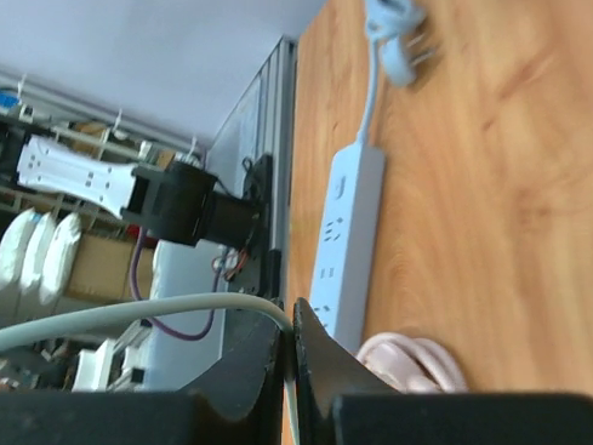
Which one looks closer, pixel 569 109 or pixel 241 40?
pixel 569 109

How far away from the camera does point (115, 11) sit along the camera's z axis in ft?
2.242

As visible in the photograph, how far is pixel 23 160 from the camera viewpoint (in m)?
0.561

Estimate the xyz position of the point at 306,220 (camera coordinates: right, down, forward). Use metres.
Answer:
(0.010, -0.002, 0.485)

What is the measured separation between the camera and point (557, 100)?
25.8 cm

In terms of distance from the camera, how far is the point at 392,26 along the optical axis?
0.382 meters

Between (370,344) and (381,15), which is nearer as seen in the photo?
(370,344)

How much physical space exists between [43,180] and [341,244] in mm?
398

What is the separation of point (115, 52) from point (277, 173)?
0.370m

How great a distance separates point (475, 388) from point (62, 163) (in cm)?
50.9

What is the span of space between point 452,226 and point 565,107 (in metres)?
0.091

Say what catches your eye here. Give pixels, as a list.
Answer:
- pale cable [154,313]

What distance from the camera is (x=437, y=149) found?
0.335 m

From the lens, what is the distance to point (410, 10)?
15.25 inches

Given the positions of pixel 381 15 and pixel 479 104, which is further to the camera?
pixel 381 15

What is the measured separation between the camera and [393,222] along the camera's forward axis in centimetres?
35.5

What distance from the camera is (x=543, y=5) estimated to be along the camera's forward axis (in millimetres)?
287

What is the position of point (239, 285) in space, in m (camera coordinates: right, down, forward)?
(-0.069, 0.077, 0.571)
